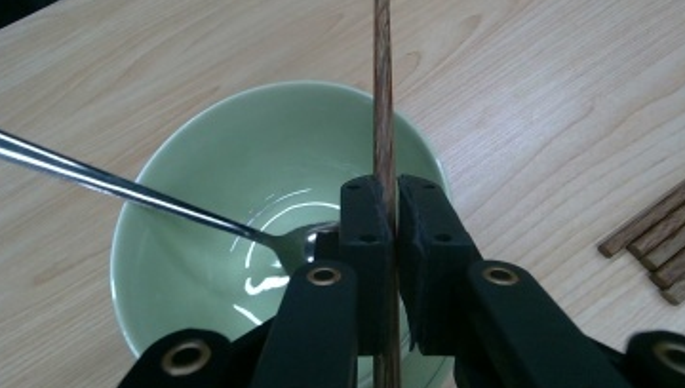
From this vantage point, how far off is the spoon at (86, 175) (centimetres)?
I'd estimate 14.7 cm.

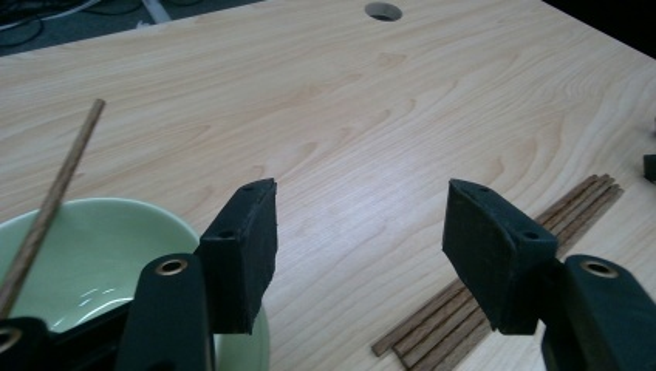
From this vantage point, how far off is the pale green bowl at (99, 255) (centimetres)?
I'd estimate 17.1 cm.

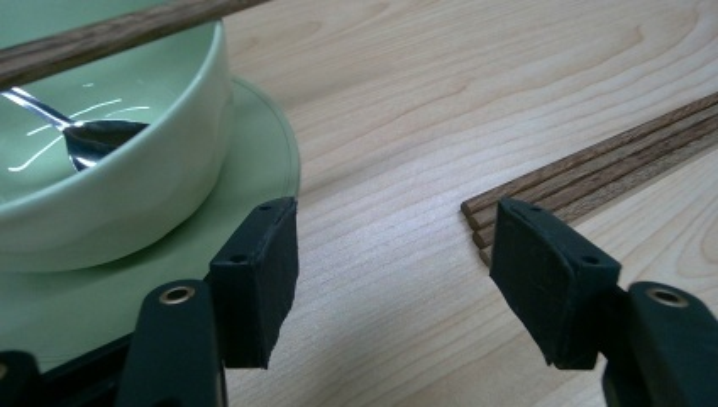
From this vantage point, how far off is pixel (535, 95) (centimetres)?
I'd estimate 20.1 cm.

